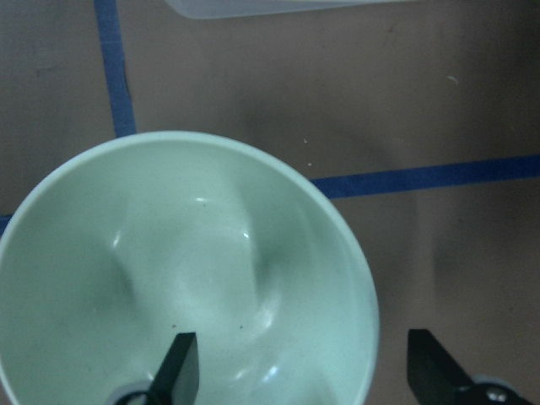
Depth to the surface at 396,188, please. (in meters)
0.181 meters
Where along the depth axis is the surface at 444,146, counting from the camera, in meters?
0.178 meters
Estimate the camera's range to the surface at 200,56. (in meters)
0.177 meters
Of the two, the surface at 397,310 and the surface at 85,364, which one is farther back?
The surface at 397,310
What's the camera depth reading for the surface at 471,312, in meters?
0.187 meters
